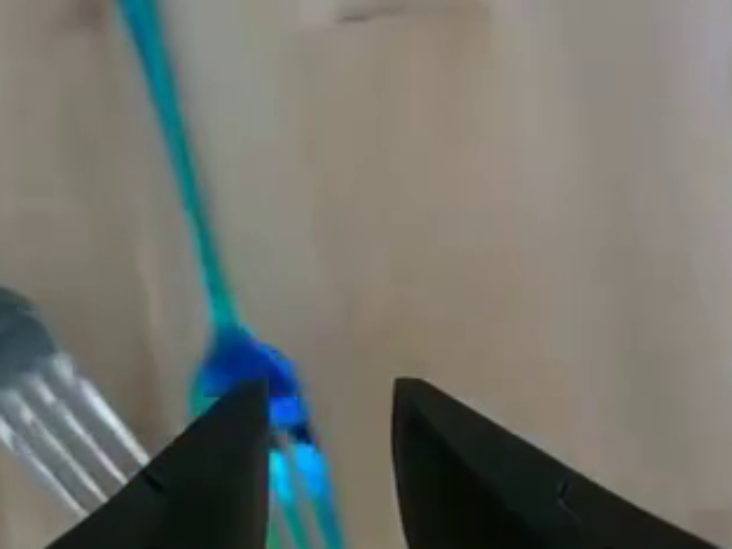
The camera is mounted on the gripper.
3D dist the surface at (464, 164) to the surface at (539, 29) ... 35 mm
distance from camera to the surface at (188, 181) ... 178 mm
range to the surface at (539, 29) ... 179 mm
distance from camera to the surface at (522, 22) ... 179 mm
